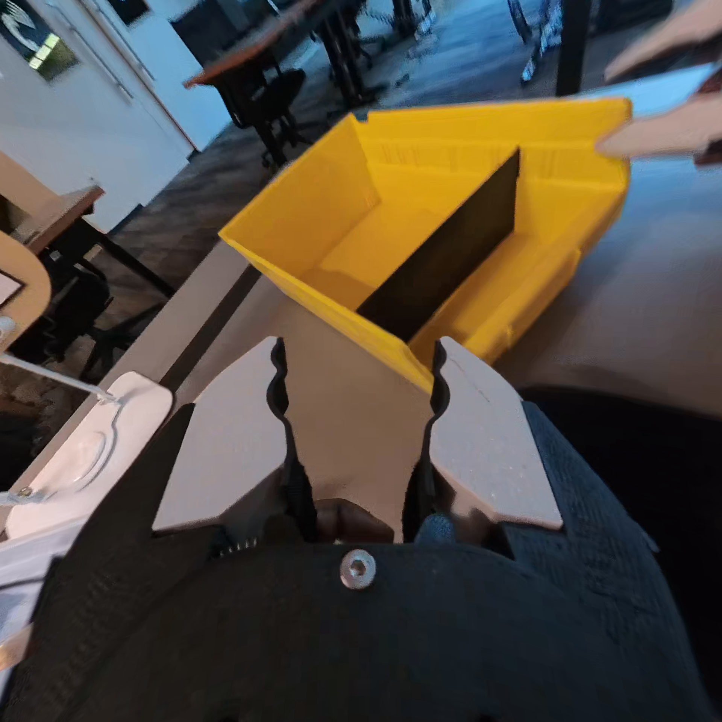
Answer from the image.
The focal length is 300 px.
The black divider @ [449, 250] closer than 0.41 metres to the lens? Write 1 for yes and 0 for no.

1

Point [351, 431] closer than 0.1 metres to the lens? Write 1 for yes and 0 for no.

0

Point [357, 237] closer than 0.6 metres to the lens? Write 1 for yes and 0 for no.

1

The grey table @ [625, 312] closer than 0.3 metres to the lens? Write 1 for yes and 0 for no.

1

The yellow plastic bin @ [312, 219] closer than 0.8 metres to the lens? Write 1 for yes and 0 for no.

1

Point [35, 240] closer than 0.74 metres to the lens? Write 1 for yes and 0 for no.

0

